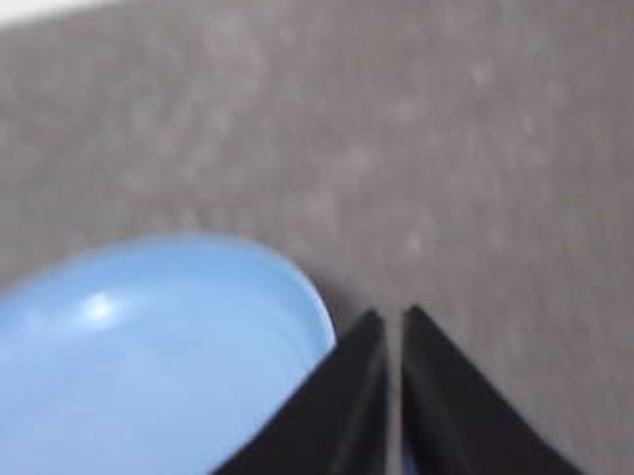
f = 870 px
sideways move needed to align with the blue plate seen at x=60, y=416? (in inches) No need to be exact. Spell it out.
Left five inches
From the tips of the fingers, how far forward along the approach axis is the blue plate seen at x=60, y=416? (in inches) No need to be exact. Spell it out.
Six inches
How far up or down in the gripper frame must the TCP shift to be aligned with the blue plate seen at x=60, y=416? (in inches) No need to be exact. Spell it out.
Down six inches
